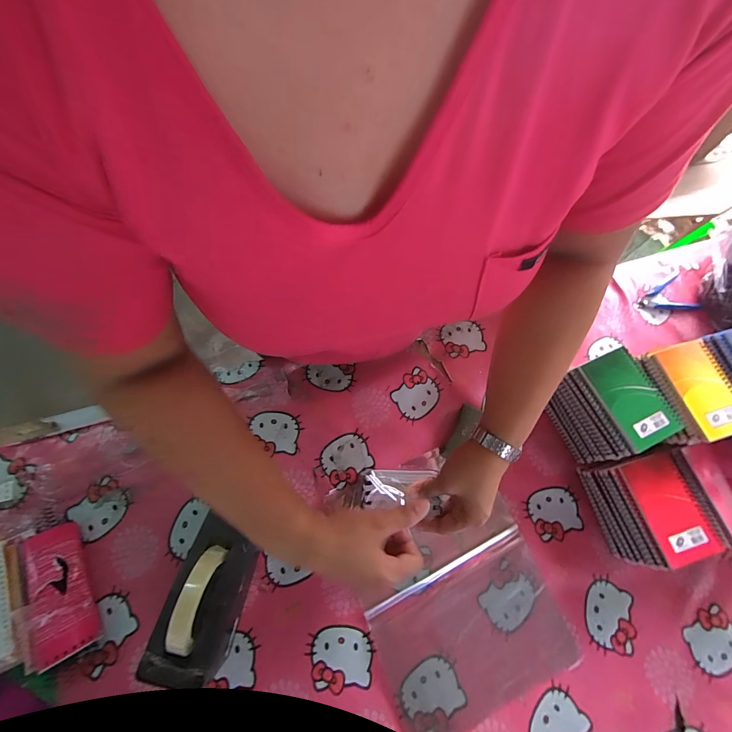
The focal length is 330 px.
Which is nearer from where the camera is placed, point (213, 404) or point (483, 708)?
point (213, 404)

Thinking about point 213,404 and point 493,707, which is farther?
point 493,707

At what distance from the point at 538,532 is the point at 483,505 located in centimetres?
23.1

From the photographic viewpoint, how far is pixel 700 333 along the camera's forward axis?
2.053ft

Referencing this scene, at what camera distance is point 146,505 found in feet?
1.64

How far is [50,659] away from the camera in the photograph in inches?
15.46

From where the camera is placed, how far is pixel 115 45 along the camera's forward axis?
0.369 ft

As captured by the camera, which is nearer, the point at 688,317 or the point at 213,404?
the point at 213,404

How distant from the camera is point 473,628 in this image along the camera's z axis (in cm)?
46.5

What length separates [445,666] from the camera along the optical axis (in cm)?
44.6

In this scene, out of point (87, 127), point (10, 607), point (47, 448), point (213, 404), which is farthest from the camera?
point (47, 448)

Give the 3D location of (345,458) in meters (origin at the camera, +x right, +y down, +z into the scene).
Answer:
(-0.033, 0.149, 0.536)

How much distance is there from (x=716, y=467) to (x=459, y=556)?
0.44 metres

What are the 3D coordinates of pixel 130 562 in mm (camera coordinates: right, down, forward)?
(-331, 276, 471)

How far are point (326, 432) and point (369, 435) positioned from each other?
7.0 centimetres

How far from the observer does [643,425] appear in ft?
1.48

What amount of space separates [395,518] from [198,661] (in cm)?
27.8

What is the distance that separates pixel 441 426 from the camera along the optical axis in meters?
0.56

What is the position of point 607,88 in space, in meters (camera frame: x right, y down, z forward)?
(0.113, -0.131, 0.157)

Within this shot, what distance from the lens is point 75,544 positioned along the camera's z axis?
46.3 cm

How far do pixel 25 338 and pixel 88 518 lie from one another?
1.17m

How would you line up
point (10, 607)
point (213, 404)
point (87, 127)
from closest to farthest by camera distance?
point (87, 127) → point (213, 404) → point (10, 607)

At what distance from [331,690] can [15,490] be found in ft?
1.73
